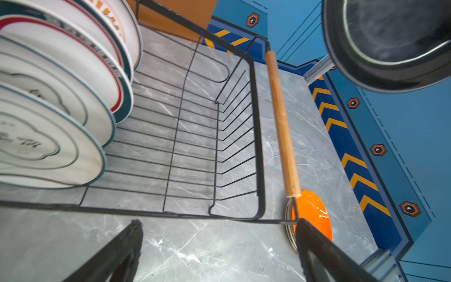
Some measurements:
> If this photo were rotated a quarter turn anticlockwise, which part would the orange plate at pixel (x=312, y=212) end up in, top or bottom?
top
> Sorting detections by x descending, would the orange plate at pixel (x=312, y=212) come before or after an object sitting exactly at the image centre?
before
